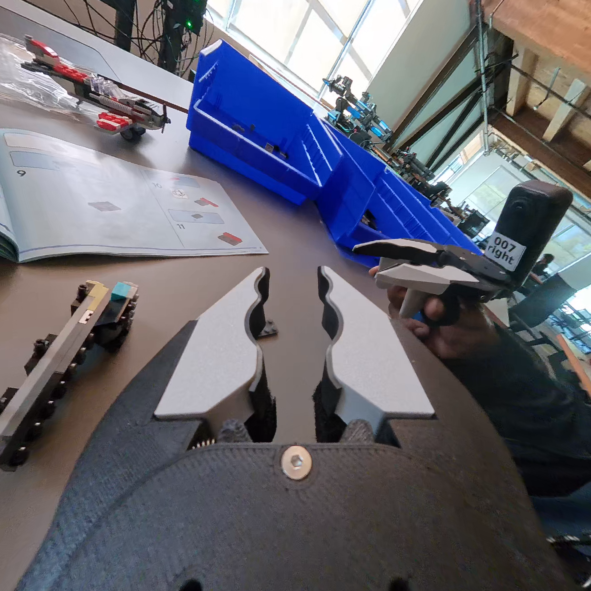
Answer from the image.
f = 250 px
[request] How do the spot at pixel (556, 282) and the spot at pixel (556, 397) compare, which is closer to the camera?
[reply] The spot at pixel (556, 397).
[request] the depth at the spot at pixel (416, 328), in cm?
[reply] It's roughly 29.5 cm from the lens.
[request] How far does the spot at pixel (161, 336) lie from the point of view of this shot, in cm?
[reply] Its depth is about 16.0 cm.
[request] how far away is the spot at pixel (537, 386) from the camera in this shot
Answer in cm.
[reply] Somewhere near 28.3 cm.
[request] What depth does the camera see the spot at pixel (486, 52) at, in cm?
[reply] I'd say 440.1 cm.
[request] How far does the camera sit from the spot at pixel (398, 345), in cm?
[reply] Maybe 8.2 cm.
